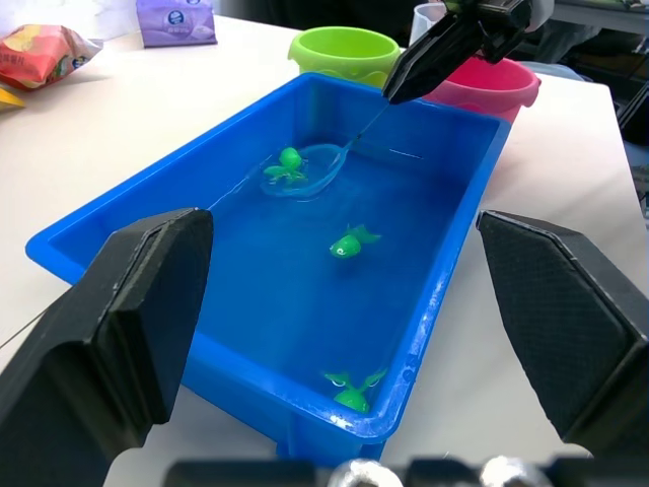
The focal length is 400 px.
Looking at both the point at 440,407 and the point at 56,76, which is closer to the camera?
the point at 440,407

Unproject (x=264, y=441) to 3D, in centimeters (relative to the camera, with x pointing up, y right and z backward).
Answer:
(-9.1, -2.7, -17.9)

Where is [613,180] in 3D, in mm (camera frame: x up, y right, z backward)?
(68, 305, -408)

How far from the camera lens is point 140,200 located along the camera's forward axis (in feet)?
0.751

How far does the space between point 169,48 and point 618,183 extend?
65.9 cm

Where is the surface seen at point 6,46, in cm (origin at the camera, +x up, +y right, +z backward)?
(21.9, -35.1, -42.7)

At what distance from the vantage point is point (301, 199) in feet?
1.037

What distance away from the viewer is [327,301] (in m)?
0.238

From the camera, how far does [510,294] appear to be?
85mm

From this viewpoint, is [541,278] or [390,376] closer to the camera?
[541,278]

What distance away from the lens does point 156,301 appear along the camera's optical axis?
0.062 meters

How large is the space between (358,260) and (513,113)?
0.194m

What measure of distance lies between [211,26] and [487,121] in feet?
1.760

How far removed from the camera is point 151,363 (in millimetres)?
62

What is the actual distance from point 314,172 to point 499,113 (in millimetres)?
160

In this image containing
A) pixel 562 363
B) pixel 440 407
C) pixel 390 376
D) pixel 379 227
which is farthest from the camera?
pixel 379 227

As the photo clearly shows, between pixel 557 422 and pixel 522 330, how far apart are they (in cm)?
1.8

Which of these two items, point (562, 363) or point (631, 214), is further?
point (631, 214)

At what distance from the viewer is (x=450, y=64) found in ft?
0.884

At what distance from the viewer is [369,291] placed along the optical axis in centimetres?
24.4

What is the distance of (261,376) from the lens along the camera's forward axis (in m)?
0.126

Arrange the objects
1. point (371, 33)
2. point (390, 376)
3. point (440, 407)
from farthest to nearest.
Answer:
point (371, 33) → point (440, 407) → point (390, 376)

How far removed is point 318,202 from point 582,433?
0.857 ft
